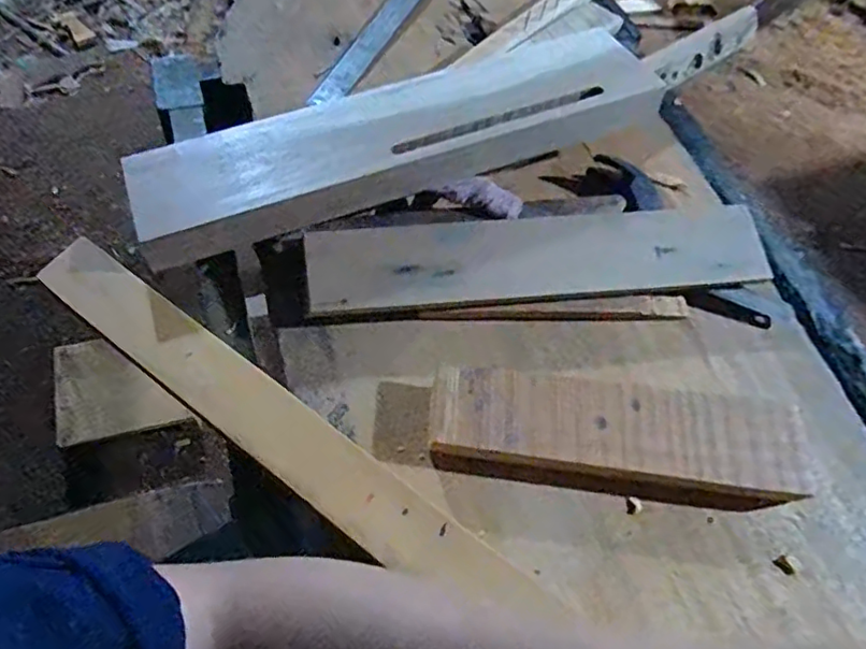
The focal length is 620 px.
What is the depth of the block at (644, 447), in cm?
43.5
